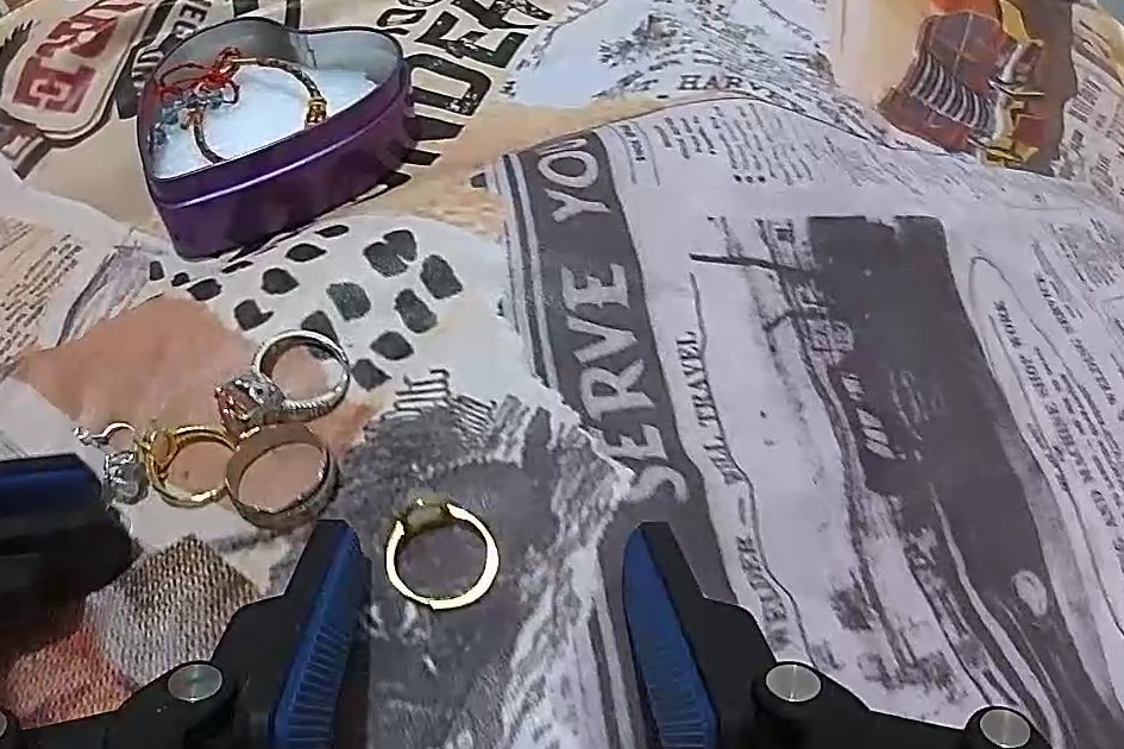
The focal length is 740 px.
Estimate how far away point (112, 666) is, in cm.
10.4
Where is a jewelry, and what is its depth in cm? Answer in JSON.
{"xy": [424, 513], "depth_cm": 12.9}
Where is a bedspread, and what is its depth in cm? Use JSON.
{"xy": [780, 228], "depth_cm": 18.8}
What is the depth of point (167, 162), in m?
0.221
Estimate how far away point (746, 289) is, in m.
0.172
